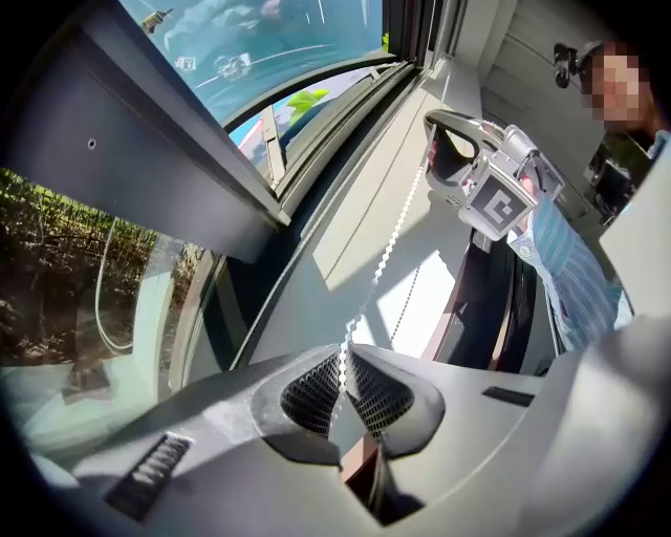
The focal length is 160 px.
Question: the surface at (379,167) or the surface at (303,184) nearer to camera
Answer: The surface at (303,184)

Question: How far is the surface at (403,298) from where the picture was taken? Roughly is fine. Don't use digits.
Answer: Two hundred twenty-eight millimetres

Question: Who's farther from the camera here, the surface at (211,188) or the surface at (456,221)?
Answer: The surface at (456,221)

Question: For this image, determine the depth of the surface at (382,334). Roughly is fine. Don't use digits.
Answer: Two hundred twenty-three millimetres

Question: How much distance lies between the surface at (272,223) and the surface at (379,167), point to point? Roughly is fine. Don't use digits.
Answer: Two hundred twenty-four millimetres

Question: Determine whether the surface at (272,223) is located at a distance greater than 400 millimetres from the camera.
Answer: No

